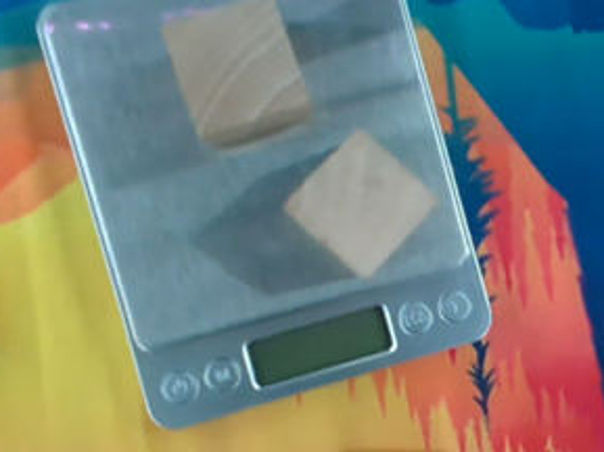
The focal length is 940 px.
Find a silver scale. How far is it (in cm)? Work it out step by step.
Pixel: (260, 323)
Endpoints: (98, 221), (435, 123)
Size in pixels = √((435 − 98)² + (221 − 123)²) = 351 px
Actual size ≈ 10.2 cm
Depth = focal length × actual size / size in pixels = 940 × 10.2 / 351 = 27.3 cm
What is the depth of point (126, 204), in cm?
27.2
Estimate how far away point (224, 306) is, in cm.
27.7
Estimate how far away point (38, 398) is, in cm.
28.2
